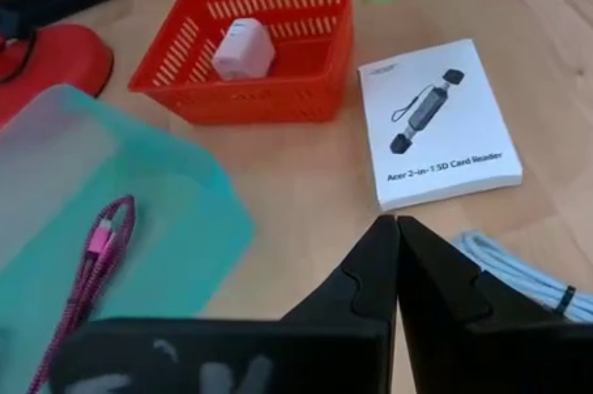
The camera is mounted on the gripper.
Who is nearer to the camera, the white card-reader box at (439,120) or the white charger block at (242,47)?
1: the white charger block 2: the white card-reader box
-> 2
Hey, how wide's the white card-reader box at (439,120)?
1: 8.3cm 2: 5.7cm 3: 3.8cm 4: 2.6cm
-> 1
